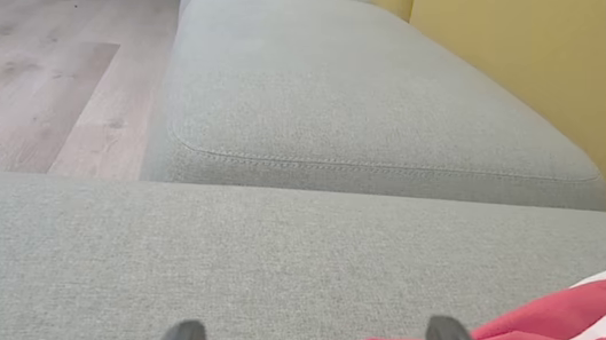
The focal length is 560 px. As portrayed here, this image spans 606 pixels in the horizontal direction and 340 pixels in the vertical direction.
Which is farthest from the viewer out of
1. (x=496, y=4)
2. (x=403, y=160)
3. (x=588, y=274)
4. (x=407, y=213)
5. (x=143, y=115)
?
(x=143, y=115)

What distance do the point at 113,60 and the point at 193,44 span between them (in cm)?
126.9

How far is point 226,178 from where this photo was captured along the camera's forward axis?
596mm

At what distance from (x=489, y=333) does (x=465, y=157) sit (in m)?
0.424

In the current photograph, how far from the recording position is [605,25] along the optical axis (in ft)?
2.676

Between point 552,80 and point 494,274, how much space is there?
2.205ft

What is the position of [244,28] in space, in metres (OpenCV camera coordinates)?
(-0.099, -0.237, 1.028)

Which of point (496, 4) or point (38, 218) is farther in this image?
point (496, 4)

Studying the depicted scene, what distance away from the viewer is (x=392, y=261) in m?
0.342

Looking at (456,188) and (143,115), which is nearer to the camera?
(456,188)

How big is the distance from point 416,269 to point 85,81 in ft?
5.720

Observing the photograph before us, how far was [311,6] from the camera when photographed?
1.327 m

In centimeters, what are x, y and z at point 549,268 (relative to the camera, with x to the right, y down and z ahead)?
(16.1, 6.3, 35.6)

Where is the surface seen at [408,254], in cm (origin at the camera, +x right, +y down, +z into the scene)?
(6.7, 5.4, 35.3)

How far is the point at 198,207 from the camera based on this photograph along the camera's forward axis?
1.307 ft

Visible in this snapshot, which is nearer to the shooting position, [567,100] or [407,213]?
[407,213]

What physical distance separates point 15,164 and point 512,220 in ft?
3.802

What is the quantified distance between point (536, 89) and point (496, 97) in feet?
0.469

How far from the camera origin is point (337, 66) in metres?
0.841

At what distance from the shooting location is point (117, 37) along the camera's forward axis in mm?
2469

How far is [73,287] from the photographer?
0.288m

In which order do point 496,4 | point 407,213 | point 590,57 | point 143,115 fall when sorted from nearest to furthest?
point 407,213 → point 590,57 → point 496,4 → point 143,115

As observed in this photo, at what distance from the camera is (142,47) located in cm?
235.0
